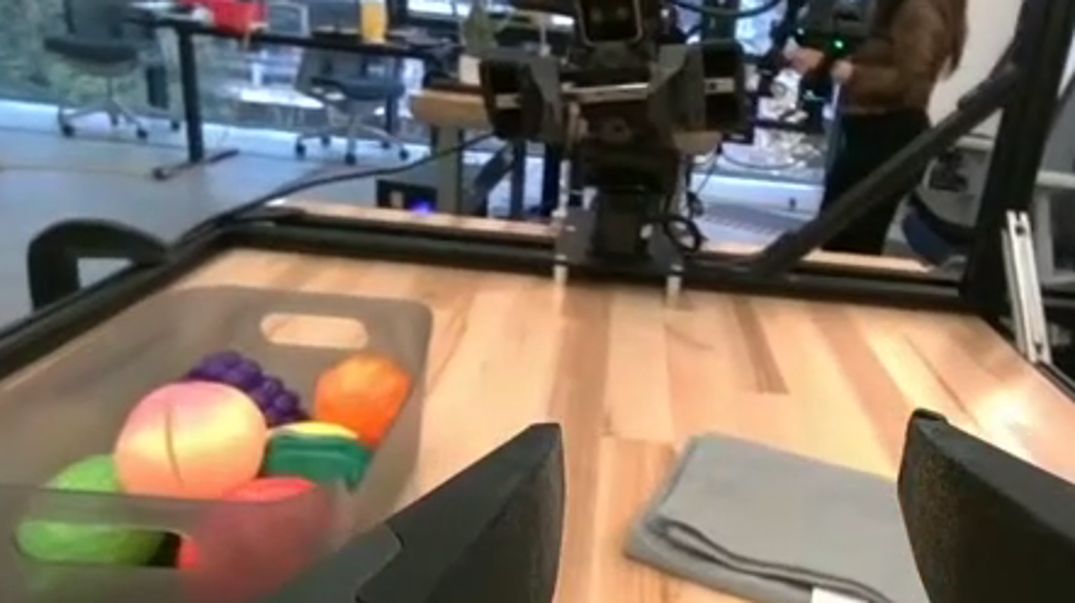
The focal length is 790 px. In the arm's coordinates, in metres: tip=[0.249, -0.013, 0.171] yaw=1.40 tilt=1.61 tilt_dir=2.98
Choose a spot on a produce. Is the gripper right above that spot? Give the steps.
Produce: pixel (188, 443)
Going straight down, the gripper lands: below the picture
Gap right in the picture ≈ -0.174 m
Gap up in the picture ≈ 0.165 m
Picture right, in the arm's axes = (cos(yaw), sin(yaw)) = (cos(1.40), sin(1.40)) = (0.170, 0.985)
Picture up, in the arm's axes = (-sin(yaw), cos(yaw)) = (-0.985, 0.170)
Move = gap right × picture right + gap up × picture up = -0.174 × (0.170, 0.985) + 0.165 × (-0.985, 0.170) = (-0.192, -0.143) m
Goal = tip + move = (0.249, -0.013) + (-0.192, -0.143) = (0.057, -0.156) m
Length of the move = √((-0.192)² + (-0.143)²) = 0.239 m
Lined up (within 0.02 m)? 0.239 ≥ 0.02, so no
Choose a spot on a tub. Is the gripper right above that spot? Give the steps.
Tub: pixel (15, 455)
Going straight down, the gripper lands: below the picture
Gap right in the picture ≈ -0.255 m
Gap up in the picture ≈ 0.182 m
Picture right, in the arm's axes = (cos(yaw), sin(yaw)) = (cos(1.40), sin(1.40)) = (0.170, 0.985)
Picture up, in the arm's axes = (-sin(yaw), cos(yaw)) = (-0.985, 0.170)
Move = gap right × picture right + gap up × picture up = -0.255 × (0.170, 0.985) + 0.182 × (-0.985, 0.170) = (-0.223, -0.220) m
Goal = tip + move = (0.249, -0.013) + (-0.223, -0.220) = (0.026, -0.233) m
Length of the move = √((-0.223)² + (-0.220)²) = 0.313 m
Lined up (within 0.02 m)? 0.313 ≥ 0.02, so no
